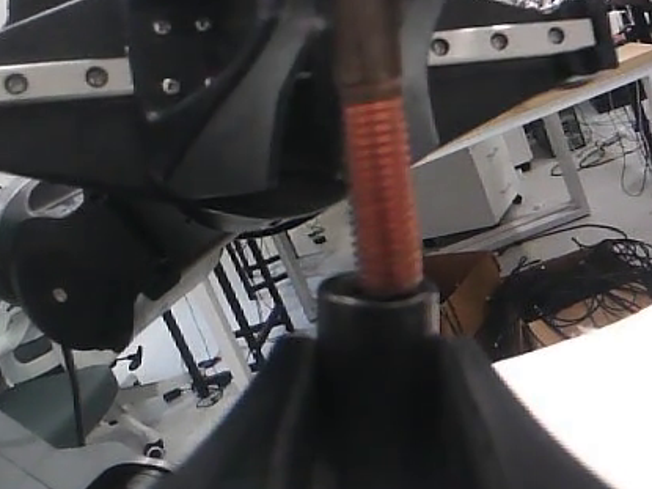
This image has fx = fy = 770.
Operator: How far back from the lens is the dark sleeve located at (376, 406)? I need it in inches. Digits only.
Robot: 4.3
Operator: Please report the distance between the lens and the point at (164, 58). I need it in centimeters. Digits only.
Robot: 15.7
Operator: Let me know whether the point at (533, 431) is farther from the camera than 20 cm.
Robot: nope
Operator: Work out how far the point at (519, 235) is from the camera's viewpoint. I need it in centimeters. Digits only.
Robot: 291.2
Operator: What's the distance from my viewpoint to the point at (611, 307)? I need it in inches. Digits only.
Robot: 72.4
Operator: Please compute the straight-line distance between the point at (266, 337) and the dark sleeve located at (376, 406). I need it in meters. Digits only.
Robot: 2.811
